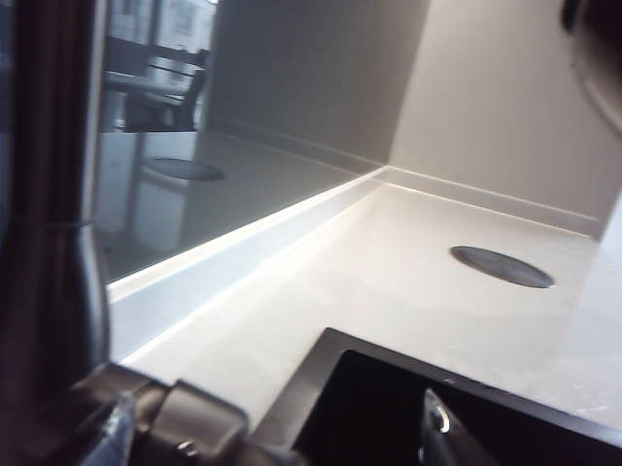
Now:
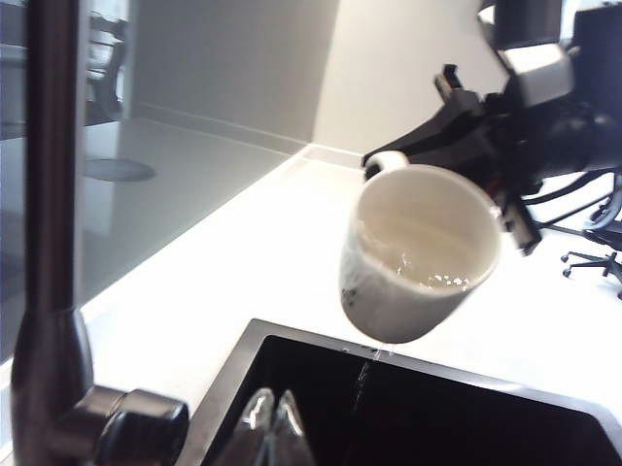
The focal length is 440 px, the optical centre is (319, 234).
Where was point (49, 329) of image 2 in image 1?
[40, 249]
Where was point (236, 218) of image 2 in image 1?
[308, 224]
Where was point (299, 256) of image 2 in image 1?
[378, 270]
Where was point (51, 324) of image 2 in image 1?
[45, 242]
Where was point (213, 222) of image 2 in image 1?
[283, 221]
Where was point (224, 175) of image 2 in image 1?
[298, 172]
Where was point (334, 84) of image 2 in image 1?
[415, 105]
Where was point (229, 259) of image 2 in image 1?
[298, 266]
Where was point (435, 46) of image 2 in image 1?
[531, 63]
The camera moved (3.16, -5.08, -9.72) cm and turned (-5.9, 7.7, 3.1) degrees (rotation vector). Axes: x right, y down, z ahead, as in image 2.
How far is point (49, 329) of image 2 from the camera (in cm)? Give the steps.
In image 1: (40, 249)
Lens distortion: small
Without the rotation = (40, 249) rotated by (5.9, -7.7, -3.1) degrees = (-51, 221)
Shift in y = 221 - 329 = -108 px
Pixels from centre = 221 - 234 = -13 px
Depth = (focal length · move down - pixels from centre · move ahead) / shift = (440 · (-5.08) - (-13) · (-9.72)) / (-108) = (-2235.2 - 126.36) / (-108) = -2361.56 / (-108) = 21.9 cm
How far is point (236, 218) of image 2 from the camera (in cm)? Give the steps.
In image 1: (308, 224)
Lens distortion: small
Without the rotation = (308, 224) rotated by (5.9, -7.7, -3.1) degrees = (246, 180)
Shift in y = 180 - 218 = -38 px
Pixels from centre = 180 - 234 = -54 px
Depth = (focal length · move down - pixels from centre · move ahead) / shift = (440 · (-5.08) - (-54) · (-9.72)) / (-38) = (-2235.2 - 524.88) / (-38) = -2760.08 / (-38) = 72.6 cm
